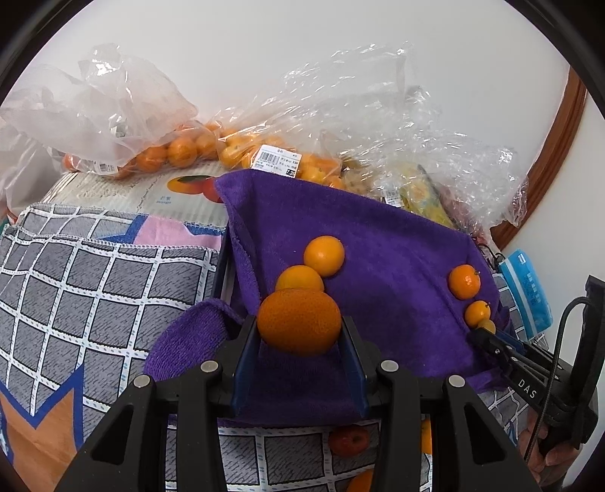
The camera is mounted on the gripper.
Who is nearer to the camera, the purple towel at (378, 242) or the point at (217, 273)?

The point at (217, 273).

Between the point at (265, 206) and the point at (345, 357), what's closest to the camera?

The point at (345, 357).

